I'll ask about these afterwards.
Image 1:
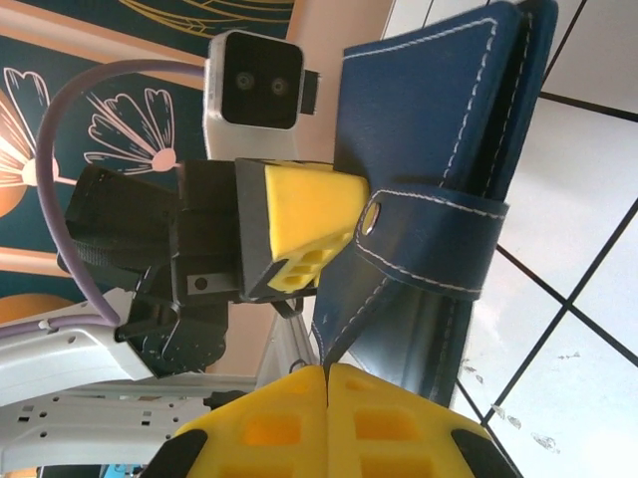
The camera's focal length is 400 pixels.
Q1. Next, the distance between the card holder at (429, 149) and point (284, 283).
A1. 3.4 inches

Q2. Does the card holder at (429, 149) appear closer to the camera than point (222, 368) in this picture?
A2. yep

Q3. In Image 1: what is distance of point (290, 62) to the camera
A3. 7.6 inches

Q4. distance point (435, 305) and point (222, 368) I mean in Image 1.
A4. 31.3 inches

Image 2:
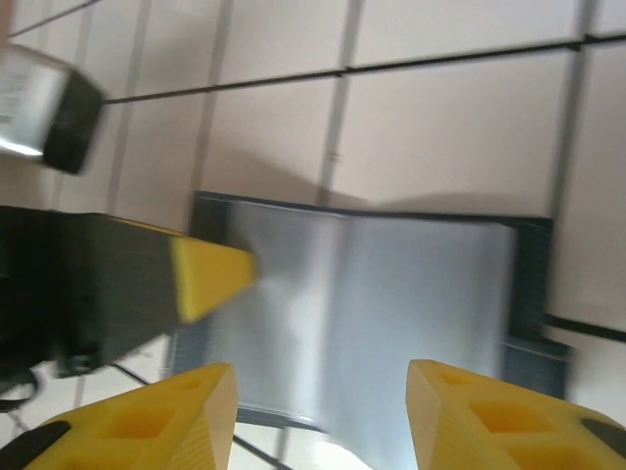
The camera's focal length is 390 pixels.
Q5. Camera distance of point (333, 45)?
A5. 7.8 inches

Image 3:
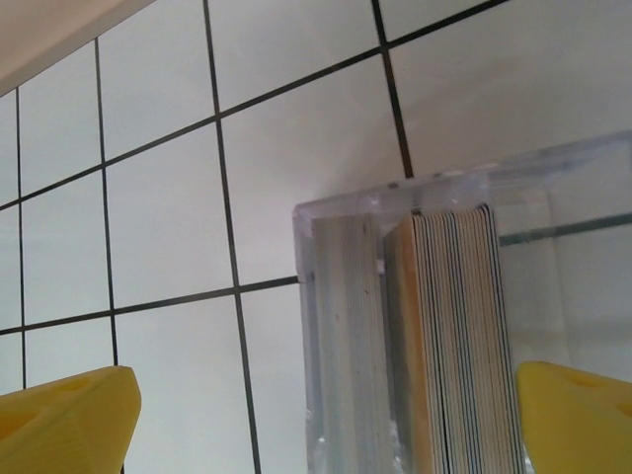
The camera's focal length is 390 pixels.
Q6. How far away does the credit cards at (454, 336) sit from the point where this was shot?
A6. 4.2 inches

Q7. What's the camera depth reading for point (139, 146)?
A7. 9.9 inches

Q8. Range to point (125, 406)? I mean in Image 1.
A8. 16.0 inches

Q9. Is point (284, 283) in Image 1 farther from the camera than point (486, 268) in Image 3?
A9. yep

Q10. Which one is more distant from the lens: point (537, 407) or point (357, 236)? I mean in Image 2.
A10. point (357, 236)

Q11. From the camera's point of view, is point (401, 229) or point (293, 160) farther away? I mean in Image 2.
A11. point (293, 160)

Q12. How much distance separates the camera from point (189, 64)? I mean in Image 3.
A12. 9.3 inches

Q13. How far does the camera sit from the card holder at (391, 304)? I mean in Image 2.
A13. 6.1 inches

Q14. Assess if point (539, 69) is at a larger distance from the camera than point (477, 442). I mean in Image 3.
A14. yep

